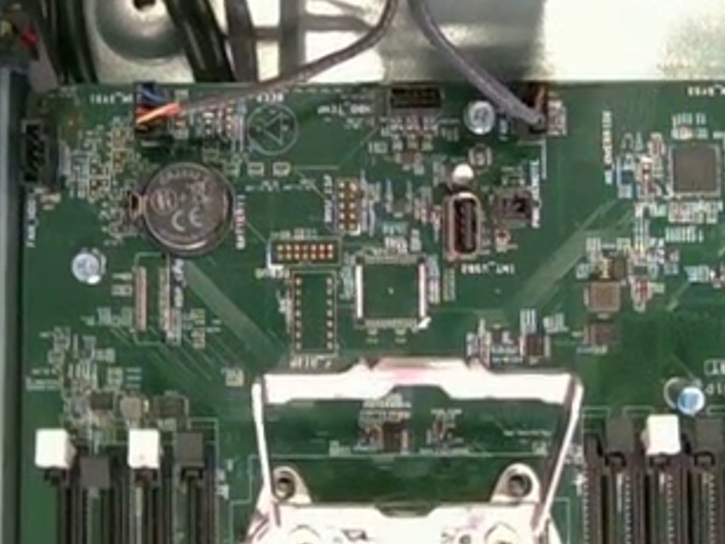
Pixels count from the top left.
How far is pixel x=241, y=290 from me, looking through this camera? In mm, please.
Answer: 224 mm
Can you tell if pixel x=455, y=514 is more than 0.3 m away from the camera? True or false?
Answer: False
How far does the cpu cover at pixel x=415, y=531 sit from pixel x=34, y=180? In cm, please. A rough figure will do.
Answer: 12 cm
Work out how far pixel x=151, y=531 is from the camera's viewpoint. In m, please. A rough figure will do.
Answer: 0.22 m
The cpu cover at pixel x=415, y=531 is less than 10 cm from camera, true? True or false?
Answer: False
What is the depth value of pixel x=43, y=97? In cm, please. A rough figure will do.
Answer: 22 cm
